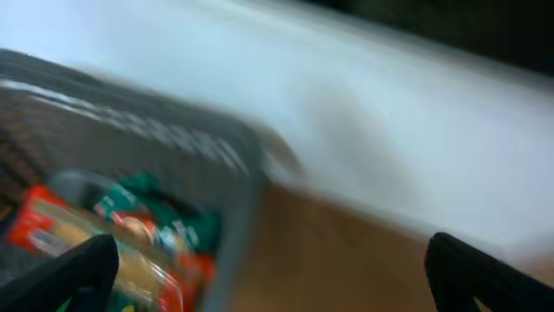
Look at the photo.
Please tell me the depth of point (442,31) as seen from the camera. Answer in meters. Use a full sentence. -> In this image, the depth of point (442,31) is roughly 0.439m.
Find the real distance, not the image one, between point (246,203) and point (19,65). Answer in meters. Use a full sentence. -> The estimated distance from point (19,65) to point (246,203) is 0.361m.
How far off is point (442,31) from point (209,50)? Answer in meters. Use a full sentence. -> Measured in 3D, the distance from point (209,50) to point (442,31) is 0.367m.
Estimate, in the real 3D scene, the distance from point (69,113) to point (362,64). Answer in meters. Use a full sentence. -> Point (69,113) and point (362,64) sit about 0.440m from each other.
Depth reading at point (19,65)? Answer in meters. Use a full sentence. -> Point (19,65) is at a depth of 0.375m.
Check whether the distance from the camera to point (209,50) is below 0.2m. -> No.
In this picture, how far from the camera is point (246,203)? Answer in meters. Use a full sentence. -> Point (246,203) is at a depth of 0.322m.
